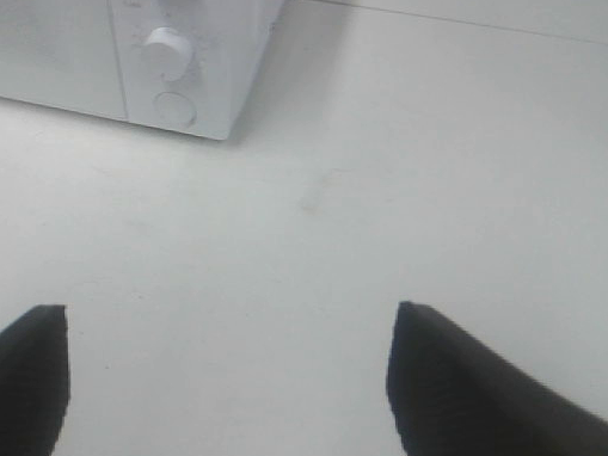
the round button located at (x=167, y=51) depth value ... 0.425 metres
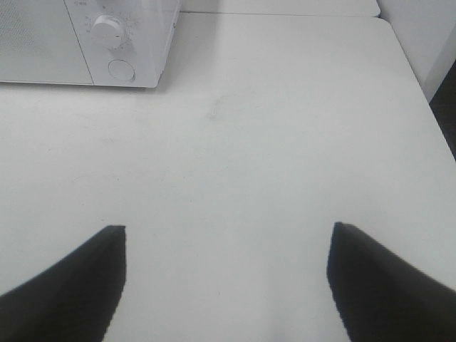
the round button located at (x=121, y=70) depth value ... 0.488 metres
